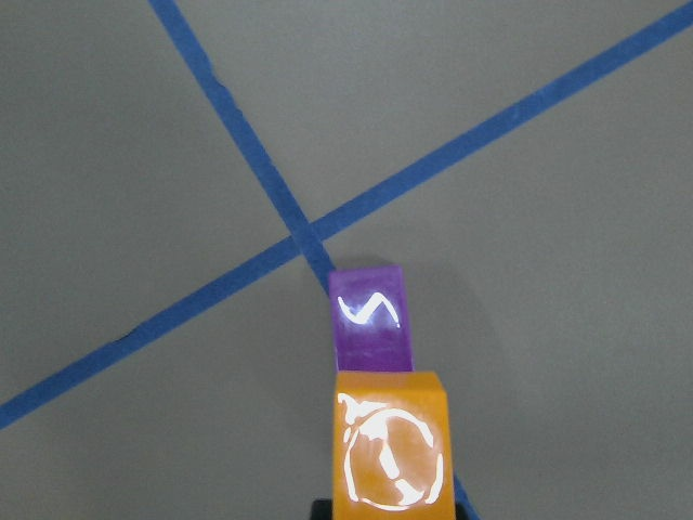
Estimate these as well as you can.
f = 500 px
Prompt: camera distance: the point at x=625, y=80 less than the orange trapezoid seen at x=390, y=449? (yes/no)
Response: no

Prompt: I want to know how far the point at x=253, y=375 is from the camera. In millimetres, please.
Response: Maybe 233 mm.

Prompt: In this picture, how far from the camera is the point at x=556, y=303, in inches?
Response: Depth: 9.0 in.

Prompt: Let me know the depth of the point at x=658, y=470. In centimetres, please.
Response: Roughly 23.0 cm from the viewpoint.

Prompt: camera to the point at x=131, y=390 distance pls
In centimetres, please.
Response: I'd say 23.5 cm.

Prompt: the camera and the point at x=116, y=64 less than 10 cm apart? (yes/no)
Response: no

